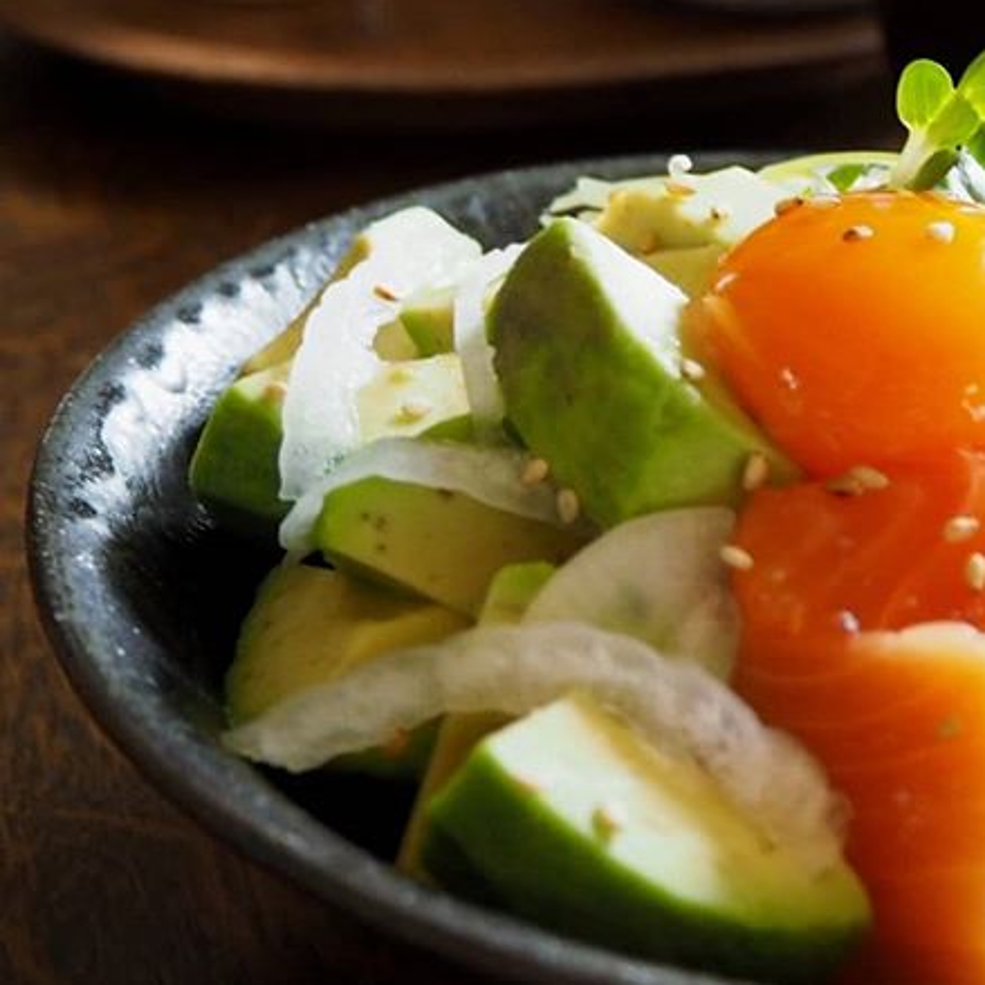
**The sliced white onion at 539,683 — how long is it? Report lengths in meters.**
0.052 m.

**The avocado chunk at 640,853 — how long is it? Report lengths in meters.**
0.036 m.

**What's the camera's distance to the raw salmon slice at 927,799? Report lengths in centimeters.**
25.3 cm.

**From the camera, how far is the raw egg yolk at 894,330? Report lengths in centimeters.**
26.5 cm.

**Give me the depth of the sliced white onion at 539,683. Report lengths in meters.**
0.258 m.

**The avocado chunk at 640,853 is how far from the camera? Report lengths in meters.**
0.242 m.

